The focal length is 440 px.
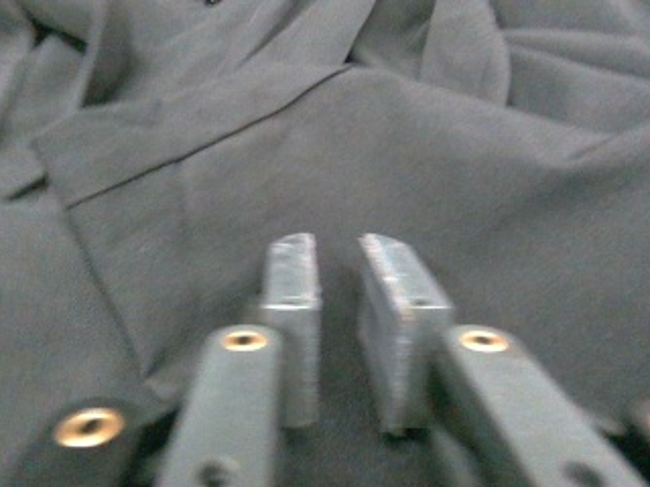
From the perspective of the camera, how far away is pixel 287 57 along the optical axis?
18.5 centimetres

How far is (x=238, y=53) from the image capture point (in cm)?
18.8

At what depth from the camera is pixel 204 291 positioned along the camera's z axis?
0.12 metres

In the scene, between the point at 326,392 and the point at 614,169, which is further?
the point at 614,169

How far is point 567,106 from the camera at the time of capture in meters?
0.18

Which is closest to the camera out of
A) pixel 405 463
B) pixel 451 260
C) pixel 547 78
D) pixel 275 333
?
pixel 275 333

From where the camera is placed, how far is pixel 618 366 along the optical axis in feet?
0.37

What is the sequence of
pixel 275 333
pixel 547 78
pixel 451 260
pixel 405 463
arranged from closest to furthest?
1. pixel 275 333
2. pixel 405 463
3. pixel 451 260
4. pixel 547 78

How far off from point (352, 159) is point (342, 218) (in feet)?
0.08

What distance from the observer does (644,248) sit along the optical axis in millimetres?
131

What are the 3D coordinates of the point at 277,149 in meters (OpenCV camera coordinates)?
(-0.017, -0.033, 0.153)

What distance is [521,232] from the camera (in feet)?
0.44

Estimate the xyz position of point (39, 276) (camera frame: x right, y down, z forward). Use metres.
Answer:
(-0.088, 0.010, 0.130)

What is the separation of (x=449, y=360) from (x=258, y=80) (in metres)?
0.14

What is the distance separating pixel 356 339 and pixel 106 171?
10.8 centimetres

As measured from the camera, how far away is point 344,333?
4.39 inches

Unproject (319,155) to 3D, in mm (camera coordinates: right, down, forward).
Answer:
(-2, -30, 151)

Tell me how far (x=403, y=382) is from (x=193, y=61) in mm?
170

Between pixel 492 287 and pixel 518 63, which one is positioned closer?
pixel 492 287

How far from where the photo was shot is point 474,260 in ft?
0.42

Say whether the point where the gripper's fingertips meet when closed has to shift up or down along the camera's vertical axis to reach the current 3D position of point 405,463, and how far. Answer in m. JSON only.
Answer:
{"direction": "down", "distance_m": 0.040}

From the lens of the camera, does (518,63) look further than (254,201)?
Yes

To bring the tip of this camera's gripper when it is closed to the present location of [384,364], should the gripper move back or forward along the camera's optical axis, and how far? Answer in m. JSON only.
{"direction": "back", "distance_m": 0.027}

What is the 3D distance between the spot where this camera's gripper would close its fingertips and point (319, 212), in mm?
30

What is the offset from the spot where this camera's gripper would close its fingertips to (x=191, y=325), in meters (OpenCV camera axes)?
(-0.037, 0.015, 0.001)

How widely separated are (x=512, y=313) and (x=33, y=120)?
0.20 meters

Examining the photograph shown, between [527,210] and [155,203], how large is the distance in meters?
0.12
